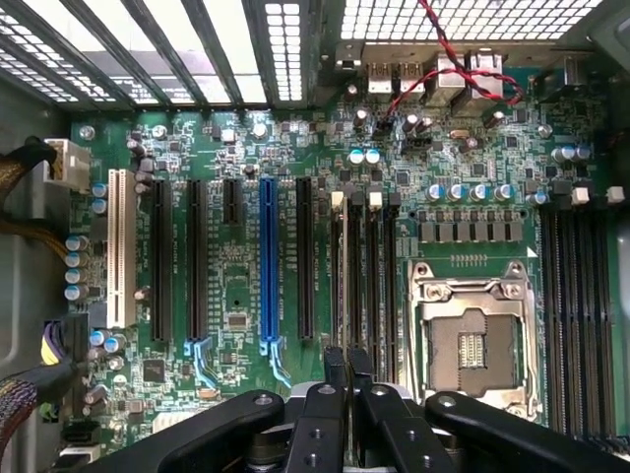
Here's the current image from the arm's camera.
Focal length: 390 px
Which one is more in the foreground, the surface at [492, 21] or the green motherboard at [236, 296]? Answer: Of the surface at [492, 21] and the green motherboard at [236, 296], the shallower in depth is the surface at [492, 21].
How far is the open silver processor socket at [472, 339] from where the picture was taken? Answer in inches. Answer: Seen from the camera, the open silver processor socket at [472, 339] lies at a depth of 8.8 inches.
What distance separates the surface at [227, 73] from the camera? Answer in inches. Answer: The range from the camera to the surface at [227, 73] is 7.3 inches.
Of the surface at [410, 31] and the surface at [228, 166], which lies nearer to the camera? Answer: Of the surface at [410, 31] and the surface at [228, 166], the lower depth value goes to the surface at [410, 31].
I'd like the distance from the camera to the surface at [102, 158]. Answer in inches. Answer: The estimated depth of the surface at [102, 158] from the camera is 8.8 inches.
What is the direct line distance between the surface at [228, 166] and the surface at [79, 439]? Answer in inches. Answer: The straight-line distance between the surface at [228, 166] and the surface at [79, 439] is 6.8 inches.
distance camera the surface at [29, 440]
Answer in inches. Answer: Relative to the camera, the surface at [29, 440] sits at a depth of 8.0 inches.
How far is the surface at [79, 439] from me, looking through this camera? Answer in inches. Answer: The z-distance from the camera to the surface at [79, 439] is 8.3 inches.
